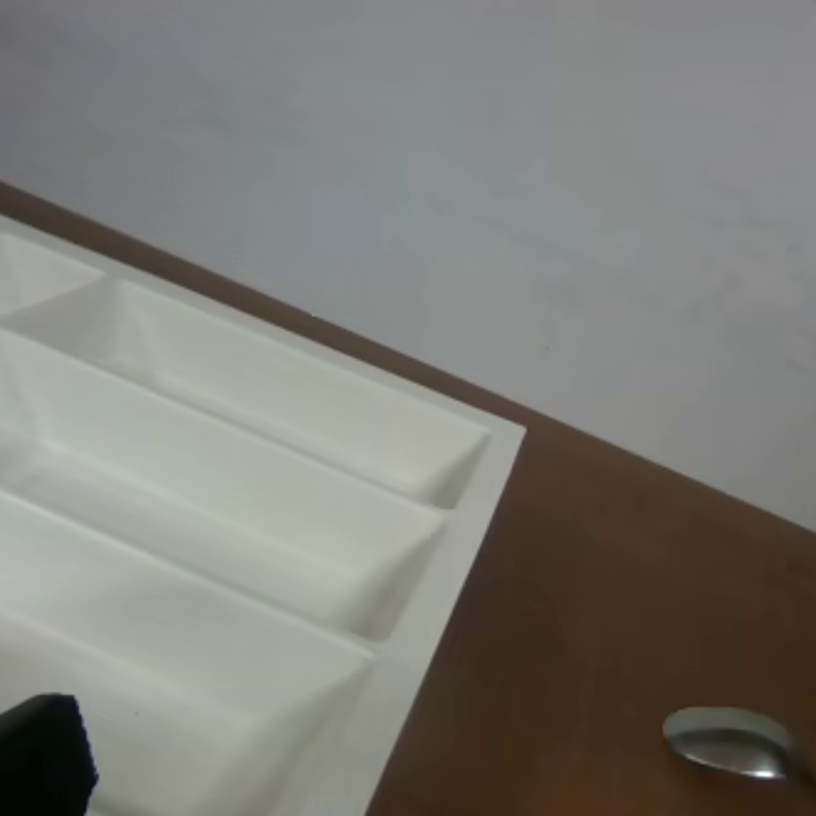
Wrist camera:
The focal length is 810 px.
1. To get my fingers lined up with the shiny metal utensil at x=730, y=740, which way and how far do I move sideways? Use millimetres.
123 mm right
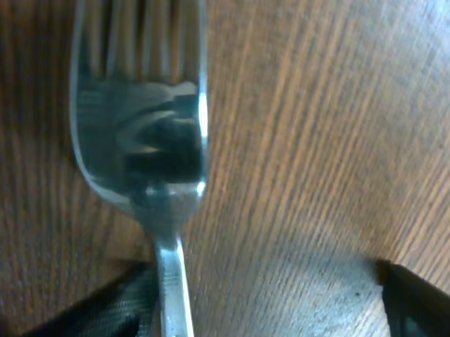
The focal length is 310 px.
2. To get my fingers lined up with the shiny metal utensil at x=139, y=65, which way and how far do I move sideways? Use millimetres.
27 mm left
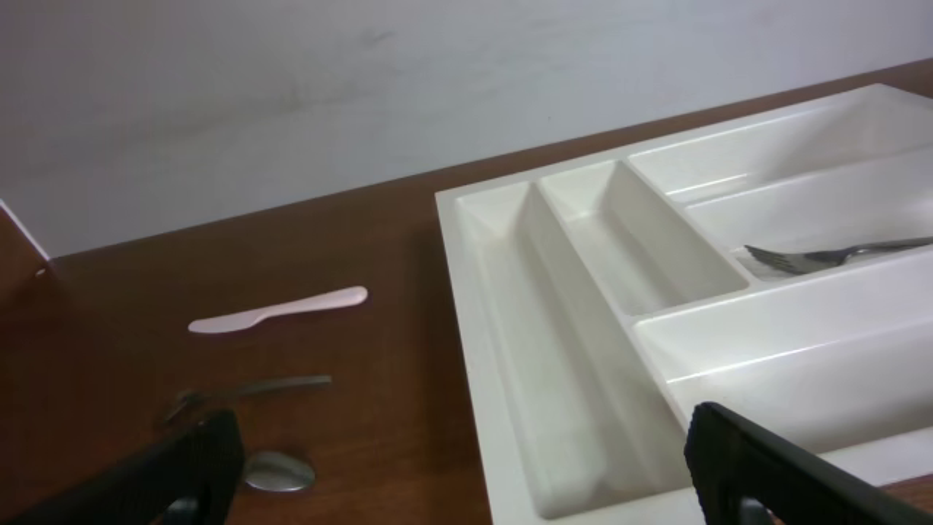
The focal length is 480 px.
3. To get my fingers lined up with the spoon at x=277, y=473, which way and how far do I move sideways? Use millimetres.
113 mm left
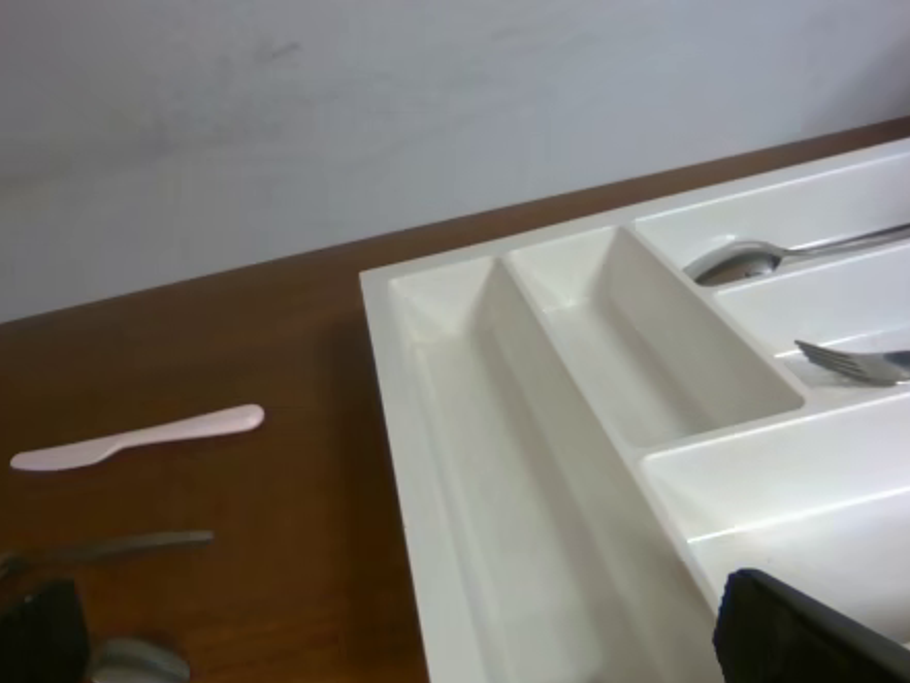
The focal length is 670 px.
4. To get my fingers lined up with the spoon at x=137, y=669, which way and how far do I move sideways? Use millimetres.
113 mm left
